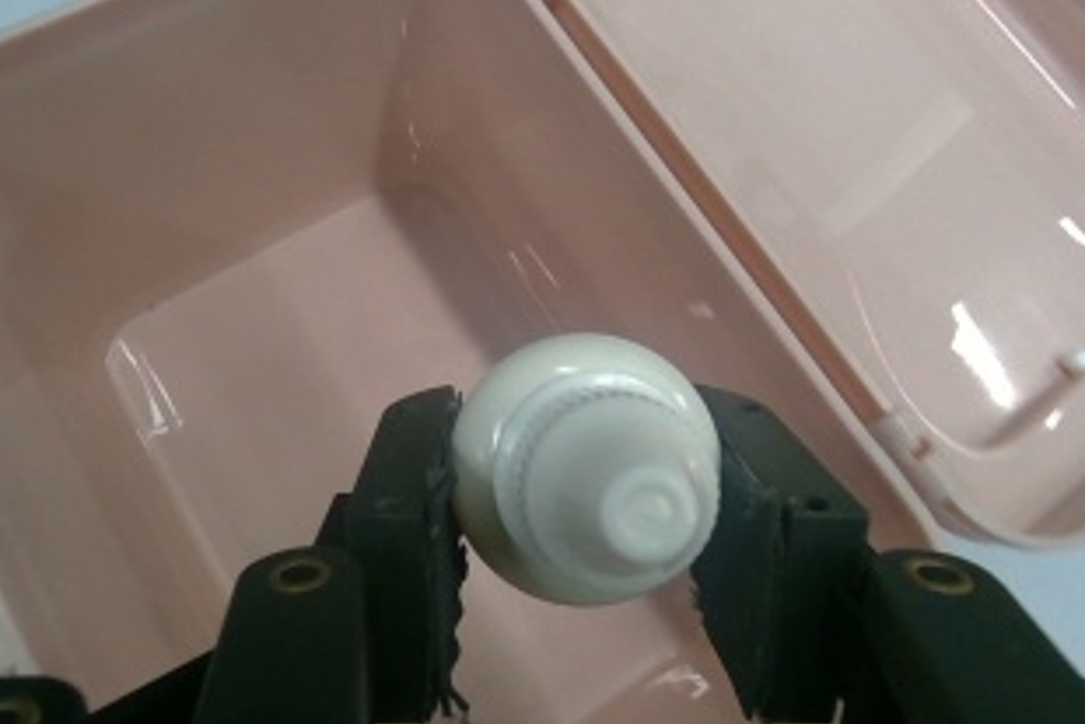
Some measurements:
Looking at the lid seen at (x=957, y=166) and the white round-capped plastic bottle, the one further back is the lid.
